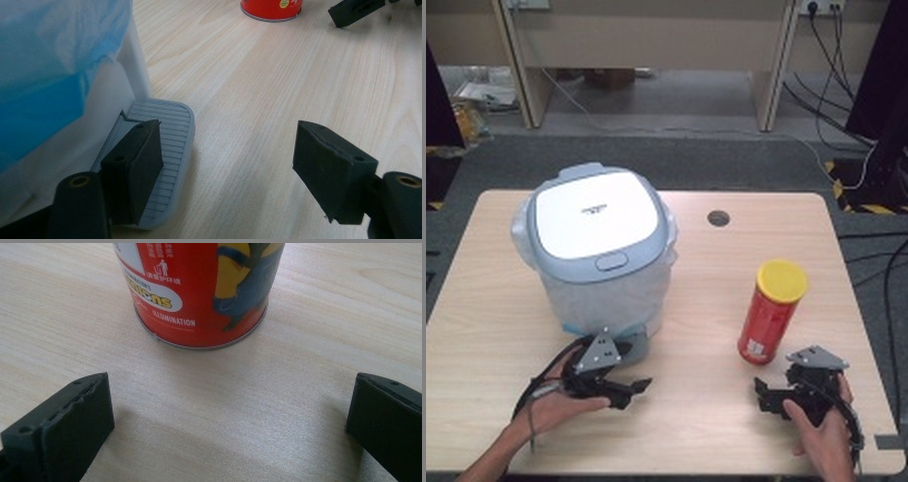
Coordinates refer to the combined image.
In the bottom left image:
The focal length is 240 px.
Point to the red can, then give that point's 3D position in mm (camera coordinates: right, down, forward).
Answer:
(200,284), at (-4, -26, 80)

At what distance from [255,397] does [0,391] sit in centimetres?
11.3

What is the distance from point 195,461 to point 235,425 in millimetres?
21

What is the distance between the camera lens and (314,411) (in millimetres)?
104

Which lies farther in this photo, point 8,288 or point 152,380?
point 8,288

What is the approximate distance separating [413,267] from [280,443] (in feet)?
0.450

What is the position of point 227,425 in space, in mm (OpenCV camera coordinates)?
(7, 26, 100)

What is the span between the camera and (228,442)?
3.82 inches

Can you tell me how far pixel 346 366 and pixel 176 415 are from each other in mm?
81

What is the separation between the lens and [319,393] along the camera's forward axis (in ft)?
0.352

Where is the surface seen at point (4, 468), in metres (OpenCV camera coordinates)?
(-0.043, 0.022, 0.050)

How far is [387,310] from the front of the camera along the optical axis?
129 millimetres

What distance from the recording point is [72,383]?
0.237ft

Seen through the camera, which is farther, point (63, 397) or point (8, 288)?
point (8, 288)

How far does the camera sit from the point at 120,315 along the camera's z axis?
0.410ft

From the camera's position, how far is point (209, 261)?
0.239ft

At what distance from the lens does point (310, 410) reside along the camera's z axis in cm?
10.4

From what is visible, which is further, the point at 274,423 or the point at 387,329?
the point at 387,329
